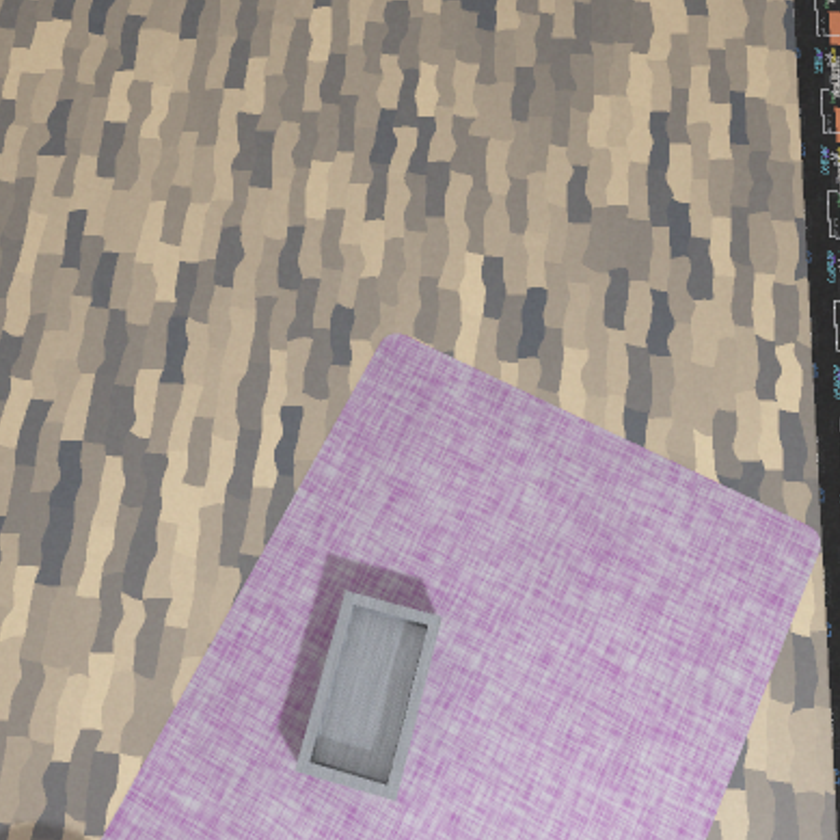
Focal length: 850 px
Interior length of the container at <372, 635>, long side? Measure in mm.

About 75 mm

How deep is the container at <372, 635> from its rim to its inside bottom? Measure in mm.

About 18 mm

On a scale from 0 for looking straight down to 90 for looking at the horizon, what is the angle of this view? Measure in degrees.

About 19°

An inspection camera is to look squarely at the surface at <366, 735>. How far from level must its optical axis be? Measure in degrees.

About 90°

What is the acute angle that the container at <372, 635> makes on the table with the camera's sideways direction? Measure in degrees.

About 76°

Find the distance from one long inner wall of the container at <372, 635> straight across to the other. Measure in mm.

About 37 mm

